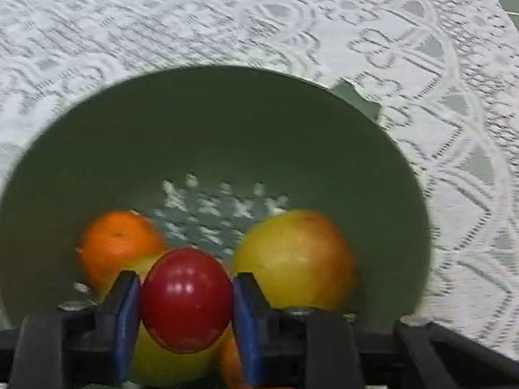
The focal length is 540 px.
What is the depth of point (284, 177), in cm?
31.8
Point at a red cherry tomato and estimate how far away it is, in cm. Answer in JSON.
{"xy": [185, 294], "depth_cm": 13.7}
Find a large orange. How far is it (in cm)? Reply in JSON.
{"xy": [118, 237], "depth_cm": 27.2}
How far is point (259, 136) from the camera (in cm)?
31.3
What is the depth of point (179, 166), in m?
0.330
